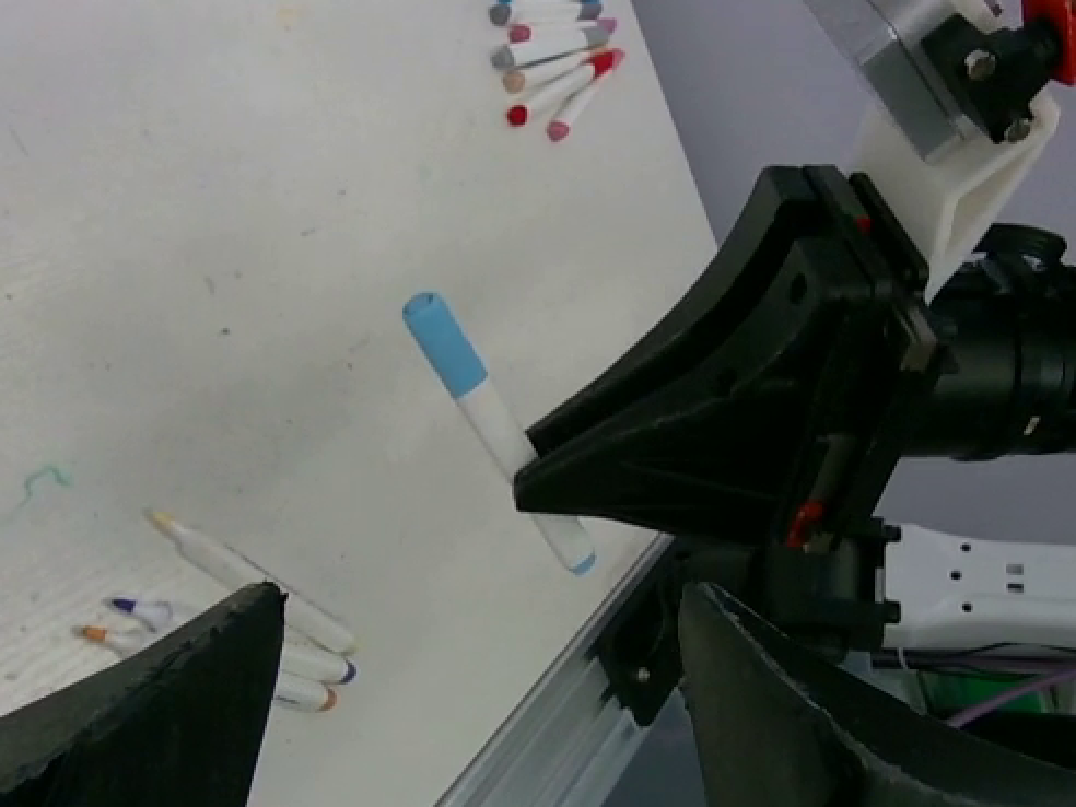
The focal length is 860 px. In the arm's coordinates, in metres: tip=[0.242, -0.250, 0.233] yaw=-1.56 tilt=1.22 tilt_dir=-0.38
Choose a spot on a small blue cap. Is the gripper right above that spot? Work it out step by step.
Small blue cap: pixel (449, 353)
Where the gripper would land: (39, 607)
Gap right in the picture ≈ 0.047 m
Gap up in the picture ≈ 0.069 m
Picture right, in the arm's axes = (cos(yaw), sin(yaw)) = (cos(-1.56), sin(-1.56)) = (0.011, -1.000)
Picture up, in the arm's axes = (-sin(yaw), cos(yaw)) = (1.000, 0.011)
Move = gap right × picture right + gap up × picture up = 0.047 × (0.011, -1.000) + 0.069 × (1.000, 0.011) = (0.070, -0.046) m
Target = tip + move = (0.242, -0.250) + (0.070, -0.046) = (0.312, -0.296) m
Length of the move = √(0.070² + (-0.046)²) = 0.084 m
Lined up (within 0.02 m)? 0.084 ≥ 0.02, so no
